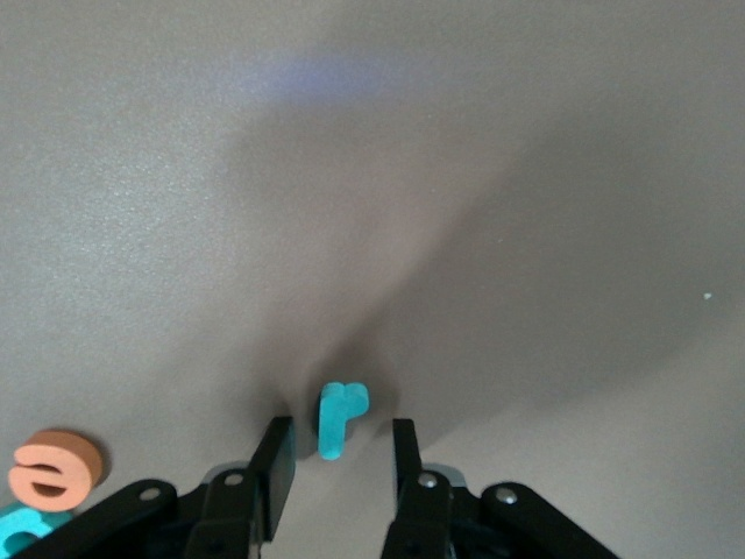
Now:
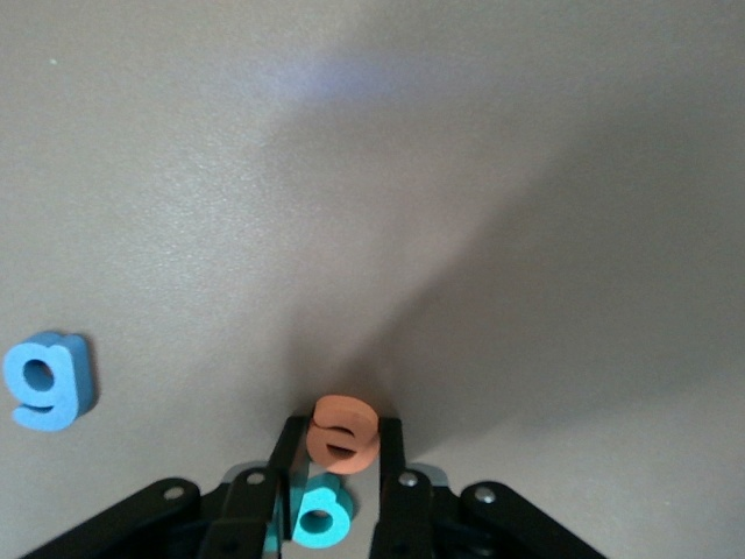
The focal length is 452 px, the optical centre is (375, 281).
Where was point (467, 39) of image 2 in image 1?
[119, 51]
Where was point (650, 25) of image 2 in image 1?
[298, 44]
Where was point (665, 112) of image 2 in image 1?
[326, 127]
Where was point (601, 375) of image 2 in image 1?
[307, 381]
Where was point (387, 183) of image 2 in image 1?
[59, 194]
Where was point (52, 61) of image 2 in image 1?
out of view
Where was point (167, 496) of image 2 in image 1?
on the gripper
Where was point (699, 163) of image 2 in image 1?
[366, 176]
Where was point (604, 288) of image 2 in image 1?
[296, 296]
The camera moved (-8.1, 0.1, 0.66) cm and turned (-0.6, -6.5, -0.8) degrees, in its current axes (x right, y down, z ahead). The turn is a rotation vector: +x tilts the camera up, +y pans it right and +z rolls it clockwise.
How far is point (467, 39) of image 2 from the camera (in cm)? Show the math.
In image 1: (119, 51)
Lens distortion: small
Without the rotation = (119, 51) rotated by (0.6, 6.5, 0.8) degrees = (185, 55)
Parallax in x = 185 - 467 = -282 px
Pixels from centre = 185 - 375 = -190 px
Depth = (focal length * move right - pixels from centre * move ahead) / parallax = (452 * (-8.1) - (-190) * 0.66) / (-282) = (-3661.2 - (-125.4)) / (-282) = -3535.8 / (-282) = 12.5 cm
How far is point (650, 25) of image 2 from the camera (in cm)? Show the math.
In image 1: (298, 44)
Lens distortion: small
Without the rotation = (298, 44) rotated by (0.6, 6.5, 0.8) degrees = (353, 40)
Parallax in x = 353 - 650 = -297 px
Pixels from centre = 353 - 375 = -22 px
Depth = (focal length * move right - pixels from centre * move ahead) / parallax = (452 * (-8.1) - (-22) * 0.66) / (-297) = (-3661.2 - (-14.52)) / (-297) = -3646.68 / (-297) = 12.3 cm
